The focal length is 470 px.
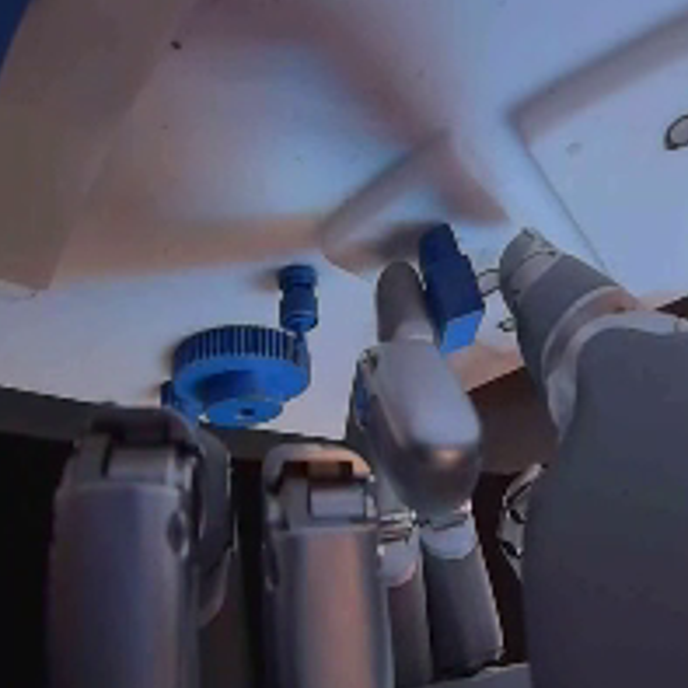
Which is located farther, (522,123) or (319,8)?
(522,123)

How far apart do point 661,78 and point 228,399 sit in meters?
0.177

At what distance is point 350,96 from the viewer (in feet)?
0.348

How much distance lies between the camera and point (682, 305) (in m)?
0.210

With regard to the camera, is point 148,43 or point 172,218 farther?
point 172,218

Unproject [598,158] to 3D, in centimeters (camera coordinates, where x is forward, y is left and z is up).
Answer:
(11.0, -6.5, 4.2)

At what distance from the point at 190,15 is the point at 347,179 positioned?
5.7 cm

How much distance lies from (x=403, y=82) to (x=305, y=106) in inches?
0.90

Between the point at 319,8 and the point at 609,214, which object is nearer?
the point at 319,8

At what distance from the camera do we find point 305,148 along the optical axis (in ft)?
0.390

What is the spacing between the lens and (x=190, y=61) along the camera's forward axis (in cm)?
9.5

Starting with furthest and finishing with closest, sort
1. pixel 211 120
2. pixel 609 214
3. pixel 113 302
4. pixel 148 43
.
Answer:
pixel 113 302
pixel 609 214
pixel 211 120
pixel 148 43

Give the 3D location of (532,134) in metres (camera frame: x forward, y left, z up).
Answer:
(0.107, -0.044, 0.043)

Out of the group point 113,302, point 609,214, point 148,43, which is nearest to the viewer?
point 148,43

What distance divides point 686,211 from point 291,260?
135 millimetres

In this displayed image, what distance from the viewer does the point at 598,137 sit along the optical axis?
10.4 cm

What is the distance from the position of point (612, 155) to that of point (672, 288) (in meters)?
0.109

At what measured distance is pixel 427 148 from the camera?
0.118 metres

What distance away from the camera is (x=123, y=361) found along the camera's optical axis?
0.204 meters

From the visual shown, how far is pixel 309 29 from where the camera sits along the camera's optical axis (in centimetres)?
9.1

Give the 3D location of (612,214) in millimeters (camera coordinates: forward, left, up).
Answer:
(130, -83, 35)

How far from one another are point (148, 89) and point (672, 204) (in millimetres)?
151

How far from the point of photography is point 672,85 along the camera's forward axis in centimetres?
8.7
